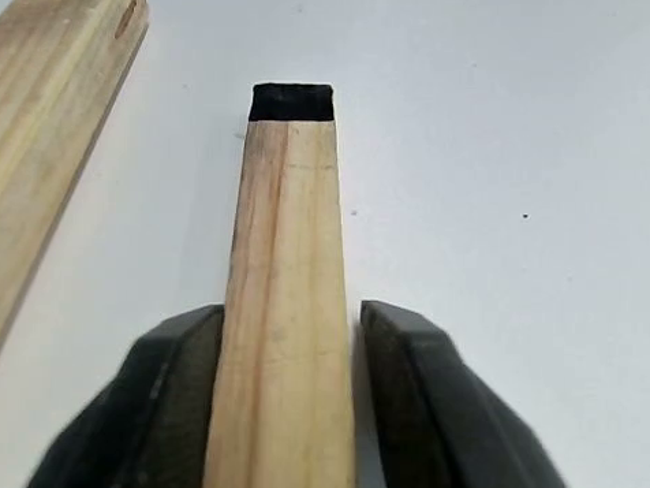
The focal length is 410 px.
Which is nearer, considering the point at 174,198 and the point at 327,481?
the point at 327,481

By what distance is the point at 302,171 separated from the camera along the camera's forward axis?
112mm

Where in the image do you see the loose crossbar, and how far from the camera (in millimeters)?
(286, 316), 90 millimeters

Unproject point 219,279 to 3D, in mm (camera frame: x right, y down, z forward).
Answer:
(-30, 10, 114)

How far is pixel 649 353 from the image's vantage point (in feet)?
0.344

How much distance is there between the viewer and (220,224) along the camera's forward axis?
0.123 meters

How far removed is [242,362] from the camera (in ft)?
0.274

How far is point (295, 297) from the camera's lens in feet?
0.304

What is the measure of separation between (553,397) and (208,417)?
8.0 cm

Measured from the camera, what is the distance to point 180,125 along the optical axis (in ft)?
0.470

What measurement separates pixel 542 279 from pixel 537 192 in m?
0.029

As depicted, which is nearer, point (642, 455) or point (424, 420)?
point (424, 420)

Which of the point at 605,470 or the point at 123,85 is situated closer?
the point at 605,470

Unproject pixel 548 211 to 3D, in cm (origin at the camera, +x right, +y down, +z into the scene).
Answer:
(6.6, -0.9, 12.6)

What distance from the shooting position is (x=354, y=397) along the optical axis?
0.098 metres

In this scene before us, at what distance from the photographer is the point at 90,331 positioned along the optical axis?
104 mm

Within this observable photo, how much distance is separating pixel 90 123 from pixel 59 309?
61 mm

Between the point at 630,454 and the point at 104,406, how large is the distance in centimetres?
10.9
